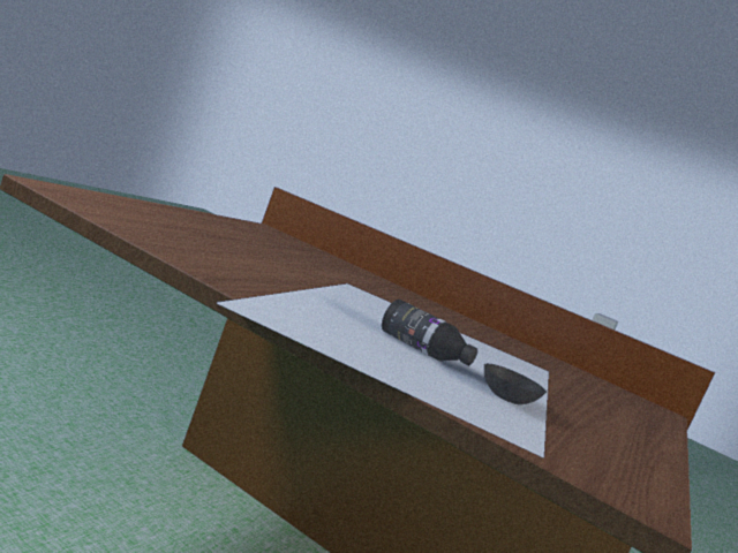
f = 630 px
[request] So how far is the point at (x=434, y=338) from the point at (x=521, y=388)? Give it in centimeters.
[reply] 15.2
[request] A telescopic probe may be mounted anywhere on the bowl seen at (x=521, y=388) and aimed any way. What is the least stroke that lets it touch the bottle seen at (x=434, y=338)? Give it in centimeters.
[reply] 2.4
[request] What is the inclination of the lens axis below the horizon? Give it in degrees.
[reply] 8
